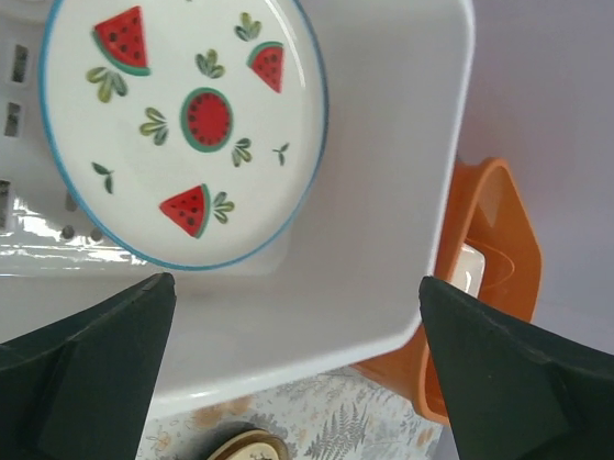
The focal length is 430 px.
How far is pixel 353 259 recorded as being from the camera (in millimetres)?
385

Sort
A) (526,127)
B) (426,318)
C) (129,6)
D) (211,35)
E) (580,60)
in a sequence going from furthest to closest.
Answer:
(526,127) > (580,60) > (211,35) > (129,6) > (426,318)

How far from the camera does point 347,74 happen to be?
387 millimetres

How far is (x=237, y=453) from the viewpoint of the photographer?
0.417 m

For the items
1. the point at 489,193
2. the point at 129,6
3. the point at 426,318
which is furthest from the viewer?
the point at 489,193

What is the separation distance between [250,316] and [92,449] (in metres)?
0.219

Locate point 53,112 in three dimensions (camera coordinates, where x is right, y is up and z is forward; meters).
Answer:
(-0.120, 0.056, 0.200)

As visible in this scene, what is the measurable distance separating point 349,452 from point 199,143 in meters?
0.565

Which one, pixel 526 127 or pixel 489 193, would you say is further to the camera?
pixel 489 193

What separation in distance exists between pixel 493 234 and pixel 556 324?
481 mm

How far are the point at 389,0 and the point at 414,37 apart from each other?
38 mm

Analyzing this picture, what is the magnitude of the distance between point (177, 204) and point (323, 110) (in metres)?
0.142

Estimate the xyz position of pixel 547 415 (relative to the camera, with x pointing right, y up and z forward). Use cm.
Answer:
(4.1, -3.1, 7.3)

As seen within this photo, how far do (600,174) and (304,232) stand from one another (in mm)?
337

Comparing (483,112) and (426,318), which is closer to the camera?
(426,318)

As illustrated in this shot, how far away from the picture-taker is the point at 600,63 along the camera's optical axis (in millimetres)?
346

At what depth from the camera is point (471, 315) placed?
0.342 ft

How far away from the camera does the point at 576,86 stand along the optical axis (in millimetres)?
378

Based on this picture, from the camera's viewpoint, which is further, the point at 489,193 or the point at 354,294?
the point at 489,193

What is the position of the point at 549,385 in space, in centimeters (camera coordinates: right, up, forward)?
(4.0, -2.6, 7.2)

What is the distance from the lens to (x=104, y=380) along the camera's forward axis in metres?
0.096

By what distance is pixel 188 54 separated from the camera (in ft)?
0.841

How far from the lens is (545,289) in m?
0.909
